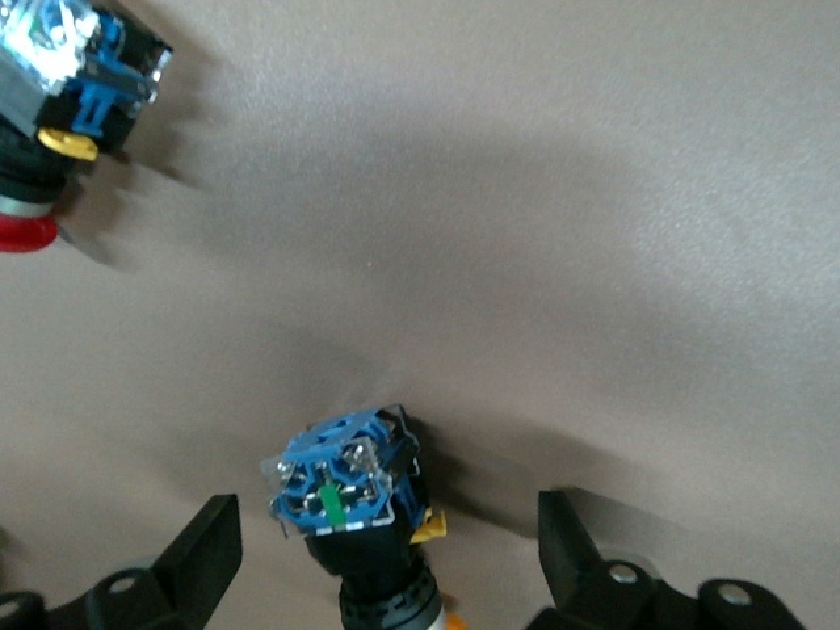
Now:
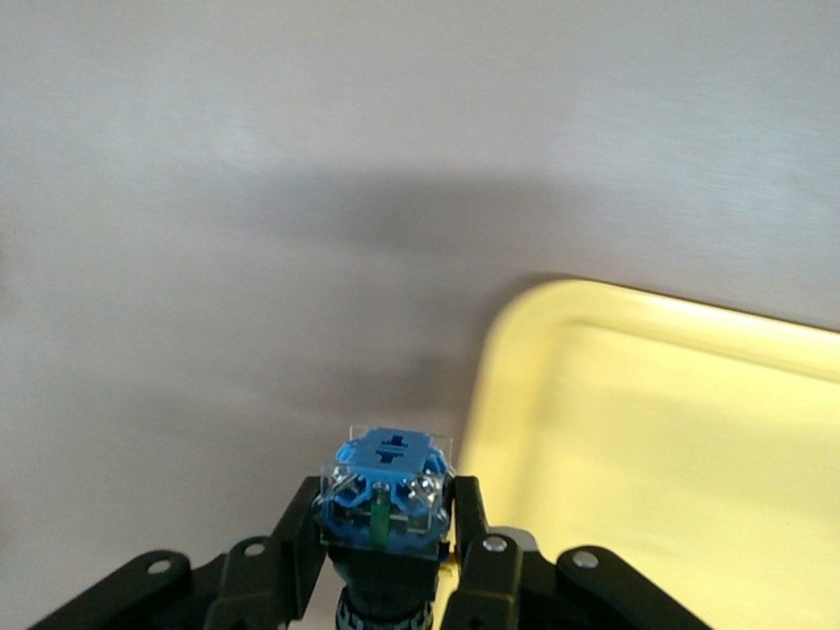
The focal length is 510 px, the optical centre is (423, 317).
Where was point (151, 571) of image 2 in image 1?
on the gripper
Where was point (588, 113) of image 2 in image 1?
out of view
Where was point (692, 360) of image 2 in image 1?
out of view
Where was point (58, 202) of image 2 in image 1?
[447, 38]
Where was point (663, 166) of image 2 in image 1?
out of view
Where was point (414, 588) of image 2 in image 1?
moved
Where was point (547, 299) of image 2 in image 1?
out of view
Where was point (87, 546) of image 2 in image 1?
out of view
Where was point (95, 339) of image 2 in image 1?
[427, 350]
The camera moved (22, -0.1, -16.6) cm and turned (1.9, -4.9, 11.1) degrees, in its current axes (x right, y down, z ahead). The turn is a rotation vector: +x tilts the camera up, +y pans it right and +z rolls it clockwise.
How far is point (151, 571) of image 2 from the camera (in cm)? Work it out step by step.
In image 1: it moves with the camera, so can't triangulate
Depth by eye: about 10.5 cm
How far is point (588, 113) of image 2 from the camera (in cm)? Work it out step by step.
In image 1: out of view, so can't triangulate
Depth by eye: about 21.0 cm
